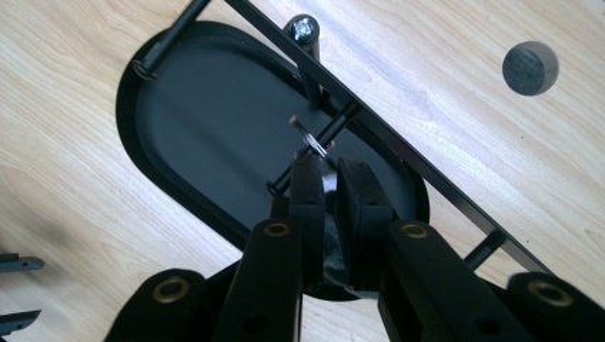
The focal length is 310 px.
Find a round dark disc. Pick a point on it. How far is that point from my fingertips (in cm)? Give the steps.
Where the fingertips would meet: pixel (326, 189), depth ≈ 11.2 cm
Round dark disc: pixel (530, 67), depth ≈ 27.7 cm
Ahead = object depth - fingertip depth = 27.7 - 11.2 = 16.5 cm
Right of the fingertips ≈ 19.7 cm
Down from the fingertips ≈ -10.0 cm
Distance = √(ahead² + right² + down²) = √(16.5² + 19.7² + (-10.0)²) = 27.6 cm
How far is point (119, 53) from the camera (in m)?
0.297
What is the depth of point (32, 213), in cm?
30.6
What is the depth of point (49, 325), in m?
0.308
